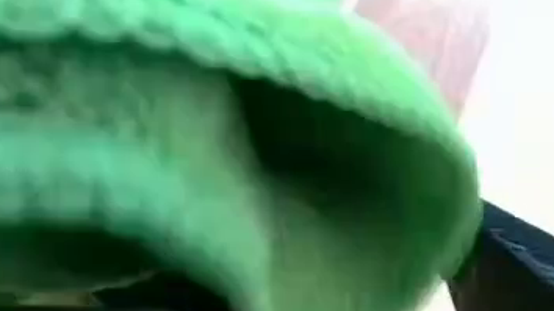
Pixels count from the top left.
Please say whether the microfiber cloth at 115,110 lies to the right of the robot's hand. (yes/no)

no

